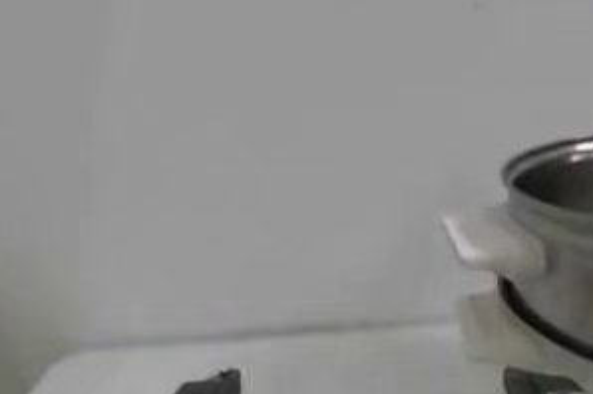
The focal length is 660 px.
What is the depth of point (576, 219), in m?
0.31
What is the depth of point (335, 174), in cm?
66.5
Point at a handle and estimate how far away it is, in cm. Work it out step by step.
Pixel: (496, 247)
Endpoints: (453, 252), (534, 237)
Apparent size = √((534 - 453)² + (252 - 237)²) = 82 px
True size ≈ 4.3 cm
Distance from the camera = focal length × true size / apparent size = 660 × 4.3 / 82 = 34.6 cm
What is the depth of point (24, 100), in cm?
64.0
